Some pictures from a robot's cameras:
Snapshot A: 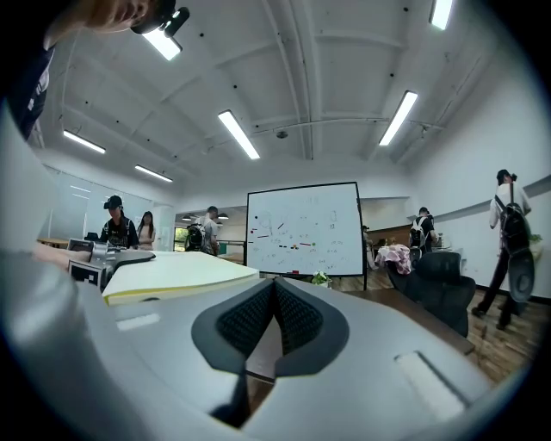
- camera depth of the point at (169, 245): 434 cm
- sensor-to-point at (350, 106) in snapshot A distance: 193 cm
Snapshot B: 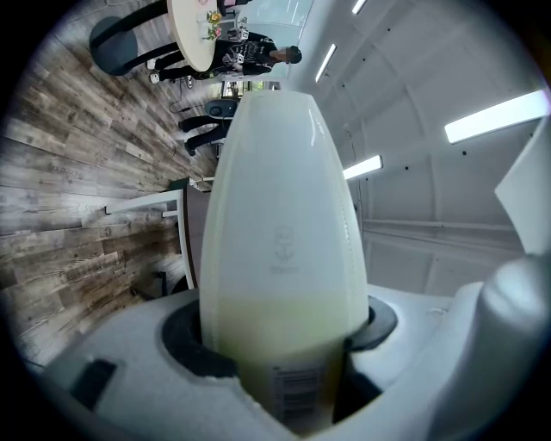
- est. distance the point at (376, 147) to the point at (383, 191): 106 cm
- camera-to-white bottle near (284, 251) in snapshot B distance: 7 cm
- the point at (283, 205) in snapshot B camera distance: 8 cm
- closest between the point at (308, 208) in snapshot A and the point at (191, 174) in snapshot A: the point at (308, 208) in snapshot A
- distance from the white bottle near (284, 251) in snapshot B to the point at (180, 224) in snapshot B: 67 cm
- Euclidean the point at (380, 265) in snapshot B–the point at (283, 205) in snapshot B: 346 cm
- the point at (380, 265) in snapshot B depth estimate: 241 cm
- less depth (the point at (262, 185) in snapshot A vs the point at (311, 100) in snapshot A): the point at (311, 100) in snapshot A
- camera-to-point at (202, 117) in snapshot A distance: 235 cm
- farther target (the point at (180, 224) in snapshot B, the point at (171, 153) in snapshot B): the point at (171, 153) in snapshot B
